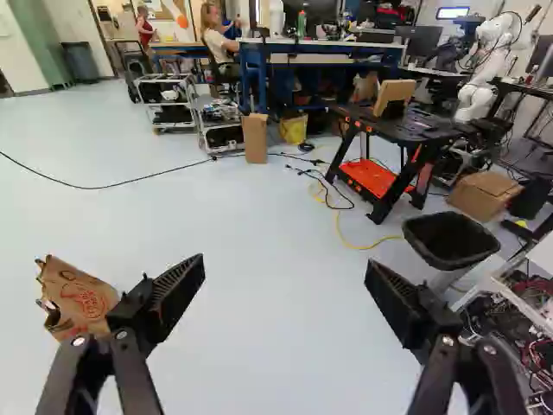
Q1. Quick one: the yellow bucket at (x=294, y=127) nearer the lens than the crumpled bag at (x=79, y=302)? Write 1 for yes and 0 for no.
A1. 0

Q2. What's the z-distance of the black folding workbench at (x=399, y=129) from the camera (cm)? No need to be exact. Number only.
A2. 130

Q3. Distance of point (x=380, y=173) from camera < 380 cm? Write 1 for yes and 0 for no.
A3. 1

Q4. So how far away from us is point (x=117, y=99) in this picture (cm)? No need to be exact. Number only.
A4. 432

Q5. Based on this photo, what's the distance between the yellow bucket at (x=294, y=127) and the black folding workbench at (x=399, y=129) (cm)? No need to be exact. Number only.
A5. 151

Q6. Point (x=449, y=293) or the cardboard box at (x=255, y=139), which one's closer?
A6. point (x=449, y=293)

